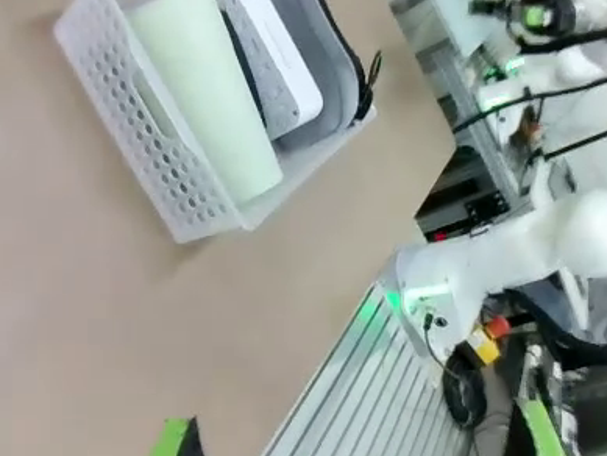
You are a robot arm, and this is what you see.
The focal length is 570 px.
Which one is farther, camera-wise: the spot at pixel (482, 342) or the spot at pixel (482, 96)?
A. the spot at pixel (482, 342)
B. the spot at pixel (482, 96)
B. the spot at pixel (482, 96)
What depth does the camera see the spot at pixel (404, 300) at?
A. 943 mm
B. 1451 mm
A. 943 mm
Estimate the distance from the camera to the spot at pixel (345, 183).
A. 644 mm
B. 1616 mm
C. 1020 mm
A. 644 mm
